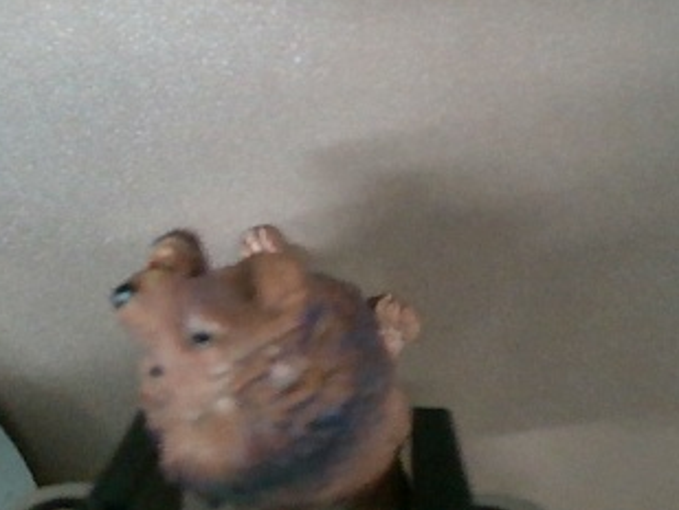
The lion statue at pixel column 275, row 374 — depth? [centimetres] The depth of the lion statue at pixel column 275, row 374 is 10.8 centimetres.
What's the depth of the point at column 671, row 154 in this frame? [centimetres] The point at column 671, row 154 appears at a camera distance of 16.2 centimetres.
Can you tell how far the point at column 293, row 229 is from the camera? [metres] The point at column 293, row 229 lies at roughly 0.176 metres from the camera.
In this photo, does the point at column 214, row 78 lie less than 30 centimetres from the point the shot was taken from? Yes
